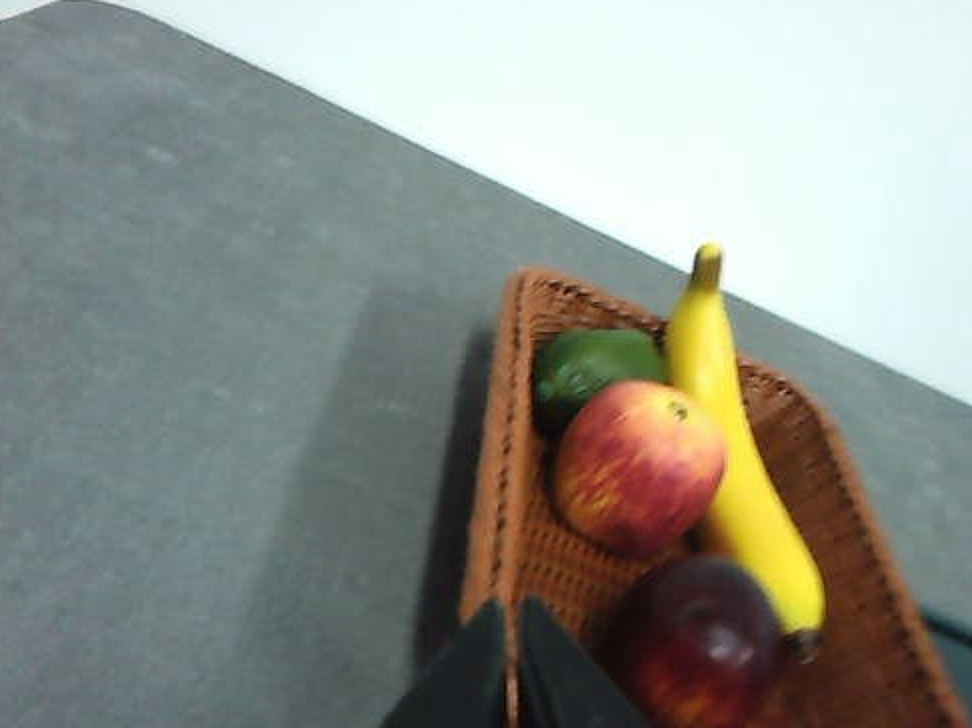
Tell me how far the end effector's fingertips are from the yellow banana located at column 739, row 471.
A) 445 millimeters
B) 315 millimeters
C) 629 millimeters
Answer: B
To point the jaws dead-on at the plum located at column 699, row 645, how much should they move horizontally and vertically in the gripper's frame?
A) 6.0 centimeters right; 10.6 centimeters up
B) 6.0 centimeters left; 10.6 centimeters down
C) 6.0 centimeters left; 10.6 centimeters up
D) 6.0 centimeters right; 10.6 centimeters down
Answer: D
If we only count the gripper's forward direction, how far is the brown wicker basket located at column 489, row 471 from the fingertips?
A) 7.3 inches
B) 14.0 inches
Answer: A
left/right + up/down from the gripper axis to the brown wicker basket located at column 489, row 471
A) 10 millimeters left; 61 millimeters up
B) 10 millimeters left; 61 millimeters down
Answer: B
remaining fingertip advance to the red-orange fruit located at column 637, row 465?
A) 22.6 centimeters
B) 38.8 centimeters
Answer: A
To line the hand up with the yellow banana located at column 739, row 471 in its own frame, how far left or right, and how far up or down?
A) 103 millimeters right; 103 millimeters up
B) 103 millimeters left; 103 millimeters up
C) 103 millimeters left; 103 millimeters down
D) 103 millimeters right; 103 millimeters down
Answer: D
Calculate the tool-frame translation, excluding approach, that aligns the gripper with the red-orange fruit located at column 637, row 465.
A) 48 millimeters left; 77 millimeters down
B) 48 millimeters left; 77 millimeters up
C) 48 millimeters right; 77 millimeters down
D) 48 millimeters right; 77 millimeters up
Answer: C
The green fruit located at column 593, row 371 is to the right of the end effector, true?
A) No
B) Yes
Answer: B
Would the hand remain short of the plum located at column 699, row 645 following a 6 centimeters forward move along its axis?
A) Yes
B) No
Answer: A
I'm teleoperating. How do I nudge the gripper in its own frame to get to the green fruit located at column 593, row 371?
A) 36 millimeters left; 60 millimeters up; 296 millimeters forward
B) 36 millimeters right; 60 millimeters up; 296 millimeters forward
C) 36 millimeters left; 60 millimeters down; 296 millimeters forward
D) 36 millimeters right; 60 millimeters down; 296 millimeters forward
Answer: D
